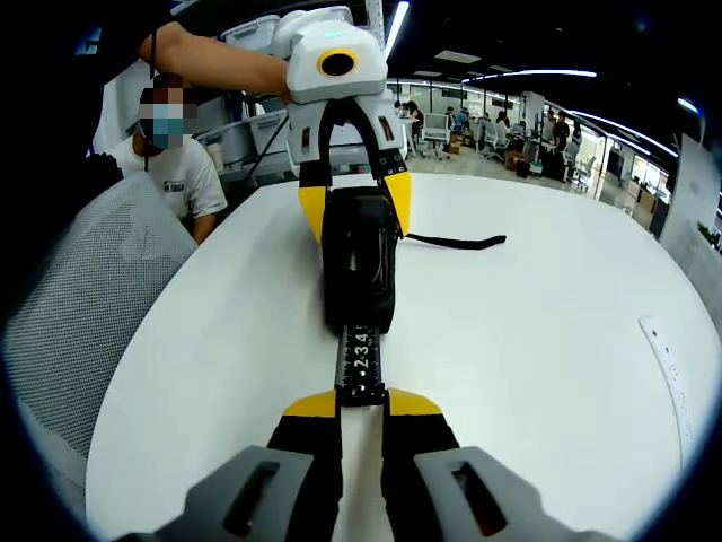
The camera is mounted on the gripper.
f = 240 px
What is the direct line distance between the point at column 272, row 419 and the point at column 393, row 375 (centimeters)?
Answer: 8.0 cm or so.
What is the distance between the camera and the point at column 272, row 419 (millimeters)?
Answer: Around 118 mm.
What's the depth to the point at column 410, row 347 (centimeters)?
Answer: 15.6 cm from the camera.
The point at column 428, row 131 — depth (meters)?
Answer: 3.267 m, roughly.
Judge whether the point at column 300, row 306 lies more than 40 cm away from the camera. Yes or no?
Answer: no
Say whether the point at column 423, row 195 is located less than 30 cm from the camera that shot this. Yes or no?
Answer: no
